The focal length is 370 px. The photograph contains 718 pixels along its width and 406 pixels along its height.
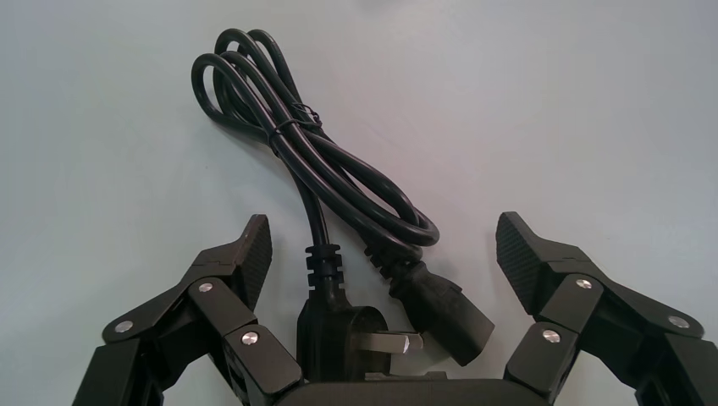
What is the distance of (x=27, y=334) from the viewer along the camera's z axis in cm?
17.7

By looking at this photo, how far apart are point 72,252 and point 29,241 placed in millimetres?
30

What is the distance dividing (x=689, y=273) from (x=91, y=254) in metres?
0.288

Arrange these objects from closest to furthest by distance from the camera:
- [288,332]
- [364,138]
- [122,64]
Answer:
[288,332], [364,138], [122,64]

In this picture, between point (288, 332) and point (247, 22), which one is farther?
point (247, 22)

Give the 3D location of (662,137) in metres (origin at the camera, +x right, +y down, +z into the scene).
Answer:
(0.157, -0.037, 0.190)

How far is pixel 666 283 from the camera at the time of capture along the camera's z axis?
0.157 m

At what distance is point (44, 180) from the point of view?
0.222 metres

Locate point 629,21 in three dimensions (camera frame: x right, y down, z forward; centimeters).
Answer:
(17.1, -11.8, 23.2)

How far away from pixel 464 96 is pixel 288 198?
11.8 cm

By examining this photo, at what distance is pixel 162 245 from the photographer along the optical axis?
19.2cm

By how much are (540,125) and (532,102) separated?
0.017 meters

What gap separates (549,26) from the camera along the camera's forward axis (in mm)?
238

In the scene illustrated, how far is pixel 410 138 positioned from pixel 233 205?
10.4cm

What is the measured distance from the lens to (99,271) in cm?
18.9

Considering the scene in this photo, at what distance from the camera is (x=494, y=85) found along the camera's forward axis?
0.219 metres

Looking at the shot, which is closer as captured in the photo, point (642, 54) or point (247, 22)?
point (642, 54)

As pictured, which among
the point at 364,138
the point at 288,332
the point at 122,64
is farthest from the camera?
the point at 122,64

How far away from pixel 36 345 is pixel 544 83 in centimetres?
30.0

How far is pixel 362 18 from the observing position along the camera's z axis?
0.861 ft

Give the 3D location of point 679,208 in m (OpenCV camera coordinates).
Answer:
(0.150, 0.000, 0.171)

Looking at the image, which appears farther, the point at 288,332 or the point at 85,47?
the point at 85,47

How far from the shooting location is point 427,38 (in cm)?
24.5
